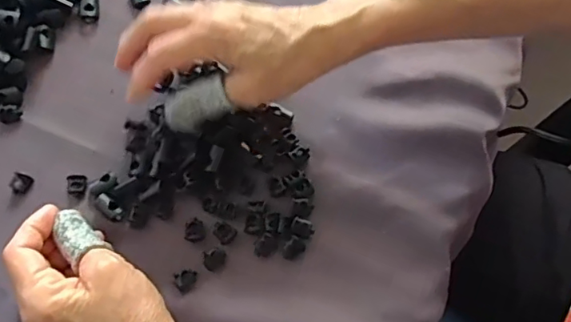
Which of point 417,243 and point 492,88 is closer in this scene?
point 417,243

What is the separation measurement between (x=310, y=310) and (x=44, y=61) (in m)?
0.274

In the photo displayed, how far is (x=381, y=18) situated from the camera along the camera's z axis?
329 mm

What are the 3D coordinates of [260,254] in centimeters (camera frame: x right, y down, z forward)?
(-1.7, 6.3, 37.0)

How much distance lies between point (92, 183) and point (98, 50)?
111 millimetres

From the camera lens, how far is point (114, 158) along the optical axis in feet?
1.317

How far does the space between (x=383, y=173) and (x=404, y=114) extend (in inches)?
1.97

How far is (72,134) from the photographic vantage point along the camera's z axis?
405mm

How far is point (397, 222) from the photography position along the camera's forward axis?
37.8cm

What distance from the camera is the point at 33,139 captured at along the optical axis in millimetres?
400

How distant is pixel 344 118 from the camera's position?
0.407 metres

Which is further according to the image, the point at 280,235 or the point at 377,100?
the point at 377,100

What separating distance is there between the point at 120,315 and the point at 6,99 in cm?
20.0

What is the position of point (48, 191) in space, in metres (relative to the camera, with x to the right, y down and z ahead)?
(-0.168, 0.022, 0.389)

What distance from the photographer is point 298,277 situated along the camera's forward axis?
36.7cm

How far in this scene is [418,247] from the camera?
1.224 feet

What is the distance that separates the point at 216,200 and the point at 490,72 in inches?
9.10

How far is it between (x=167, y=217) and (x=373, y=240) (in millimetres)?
143

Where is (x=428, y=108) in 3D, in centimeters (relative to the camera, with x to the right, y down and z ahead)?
(10.7, -3.9, 40.9)

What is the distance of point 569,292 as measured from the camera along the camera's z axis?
1.401 ft
